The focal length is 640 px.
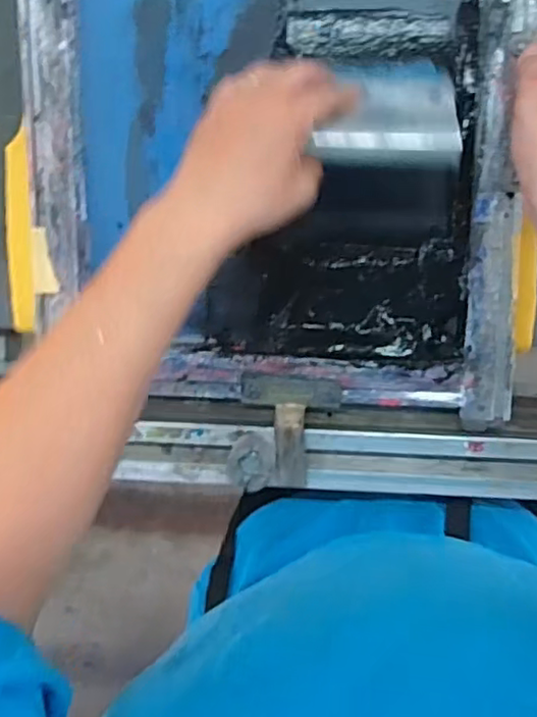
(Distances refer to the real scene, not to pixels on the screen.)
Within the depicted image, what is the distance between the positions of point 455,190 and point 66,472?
0.341 meters

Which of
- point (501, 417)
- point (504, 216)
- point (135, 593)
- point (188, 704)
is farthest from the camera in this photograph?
point (135, 593)

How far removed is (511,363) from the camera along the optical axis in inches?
20.36

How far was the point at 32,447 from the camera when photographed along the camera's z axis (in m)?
0.320

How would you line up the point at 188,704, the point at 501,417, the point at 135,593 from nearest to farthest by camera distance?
the point at 188,704 → the point at 501,417 → the point at 135,593

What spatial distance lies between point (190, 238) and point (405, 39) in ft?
0.865

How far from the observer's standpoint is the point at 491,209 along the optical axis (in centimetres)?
48.1

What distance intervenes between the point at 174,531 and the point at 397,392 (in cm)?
109.0

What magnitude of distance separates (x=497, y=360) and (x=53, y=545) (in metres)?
0.353

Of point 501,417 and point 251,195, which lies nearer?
point 251,195

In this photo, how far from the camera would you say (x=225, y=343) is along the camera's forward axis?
569mm

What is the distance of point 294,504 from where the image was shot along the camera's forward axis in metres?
0.662

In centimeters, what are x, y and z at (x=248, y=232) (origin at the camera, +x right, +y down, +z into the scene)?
(-1.2, -7.9, 38.5)

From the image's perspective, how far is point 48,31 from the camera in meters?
0.491

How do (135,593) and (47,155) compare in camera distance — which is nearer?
(47,155)

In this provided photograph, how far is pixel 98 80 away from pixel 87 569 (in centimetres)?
126.2

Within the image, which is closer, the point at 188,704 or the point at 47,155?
the point at 188,704

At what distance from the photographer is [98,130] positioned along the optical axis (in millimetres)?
533

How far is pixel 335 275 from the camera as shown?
539mm

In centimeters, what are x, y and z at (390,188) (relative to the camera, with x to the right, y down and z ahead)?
(10.1, -14.1, 50.8)

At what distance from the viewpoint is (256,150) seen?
1.214 feet

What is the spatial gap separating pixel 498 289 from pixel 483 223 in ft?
0.177

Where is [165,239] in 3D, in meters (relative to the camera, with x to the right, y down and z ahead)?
(-0.056, -0.067, 0.352)
